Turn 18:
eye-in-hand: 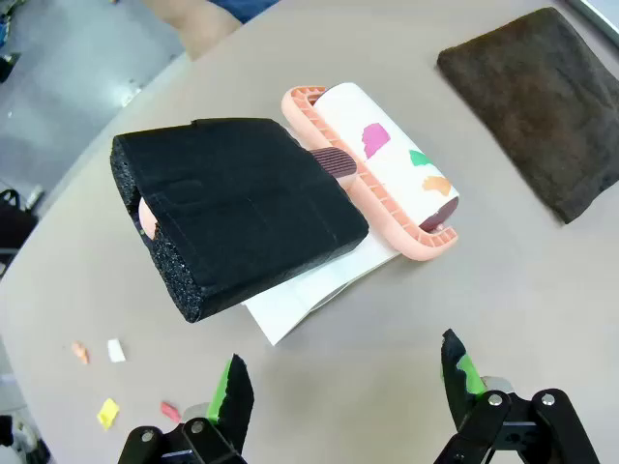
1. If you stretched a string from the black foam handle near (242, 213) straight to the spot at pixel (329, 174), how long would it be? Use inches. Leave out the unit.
2.1
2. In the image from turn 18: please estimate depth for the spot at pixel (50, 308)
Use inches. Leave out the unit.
11.4
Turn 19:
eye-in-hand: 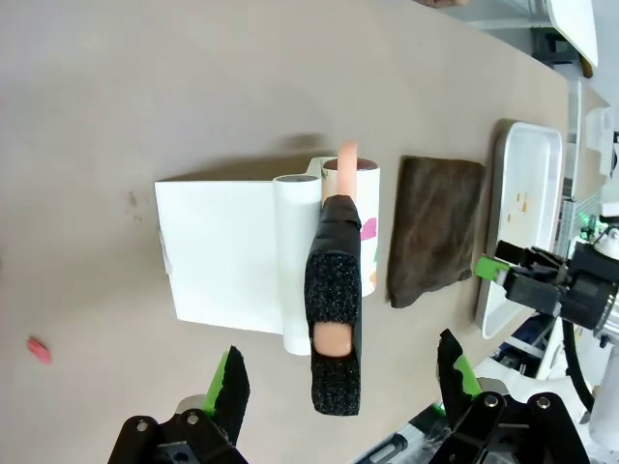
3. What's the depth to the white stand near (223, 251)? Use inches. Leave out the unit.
8.4
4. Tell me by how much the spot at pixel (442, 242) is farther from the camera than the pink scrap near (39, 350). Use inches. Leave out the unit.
8.1
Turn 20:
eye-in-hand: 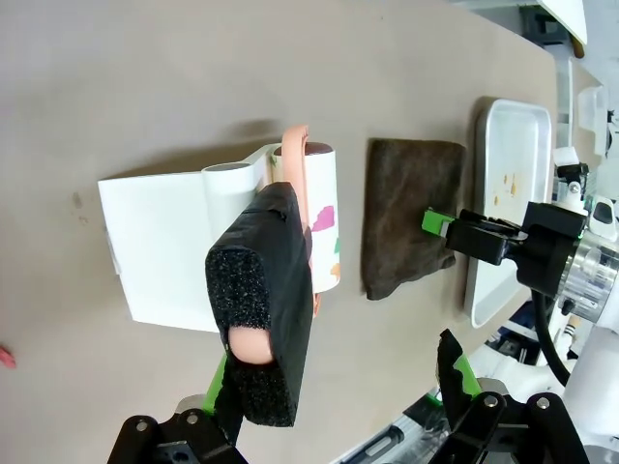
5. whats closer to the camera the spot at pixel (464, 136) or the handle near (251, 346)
handle near (251, 346)
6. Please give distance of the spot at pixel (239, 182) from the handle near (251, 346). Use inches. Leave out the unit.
3.1
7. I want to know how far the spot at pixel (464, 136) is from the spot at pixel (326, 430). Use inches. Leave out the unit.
16.5
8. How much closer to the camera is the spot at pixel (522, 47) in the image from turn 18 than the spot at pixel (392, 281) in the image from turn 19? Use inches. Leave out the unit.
5.5
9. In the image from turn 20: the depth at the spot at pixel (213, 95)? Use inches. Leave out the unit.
8.9
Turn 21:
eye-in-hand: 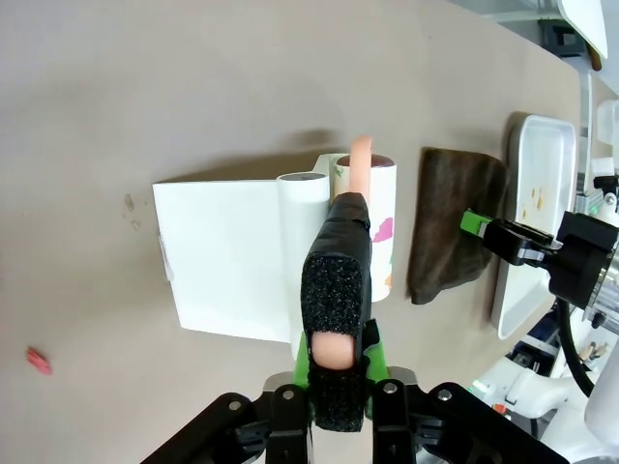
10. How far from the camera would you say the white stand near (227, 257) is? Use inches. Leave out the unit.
7.9
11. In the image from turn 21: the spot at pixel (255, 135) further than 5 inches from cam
yes
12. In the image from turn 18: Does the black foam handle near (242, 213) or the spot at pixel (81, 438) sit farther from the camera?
spot at pixel (81, 438)
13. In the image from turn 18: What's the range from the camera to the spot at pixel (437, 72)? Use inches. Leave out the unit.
10.1
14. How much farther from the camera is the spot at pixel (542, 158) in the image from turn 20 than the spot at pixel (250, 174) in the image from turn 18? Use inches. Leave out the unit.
17.6
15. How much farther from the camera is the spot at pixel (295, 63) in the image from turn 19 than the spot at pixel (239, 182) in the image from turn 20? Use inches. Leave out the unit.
3.4
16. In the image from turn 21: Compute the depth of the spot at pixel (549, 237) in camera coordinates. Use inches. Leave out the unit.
11.8
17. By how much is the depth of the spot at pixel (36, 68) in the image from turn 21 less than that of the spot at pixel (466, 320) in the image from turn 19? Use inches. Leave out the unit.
15.0
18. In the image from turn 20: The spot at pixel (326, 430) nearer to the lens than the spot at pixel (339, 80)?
no
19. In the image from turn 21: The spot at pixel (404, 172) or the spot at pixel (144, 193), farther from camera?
spot at pixel (404, 172)
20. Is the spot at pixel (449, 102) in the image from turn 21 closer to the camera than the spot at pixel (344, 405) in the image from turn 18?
no
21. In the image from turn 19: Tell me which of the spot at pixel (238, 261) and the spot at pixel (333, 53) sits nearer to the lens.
spot at pixel (238, 261)
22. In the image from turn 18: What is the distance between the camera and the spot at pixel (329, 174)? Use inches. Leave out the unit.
6.3
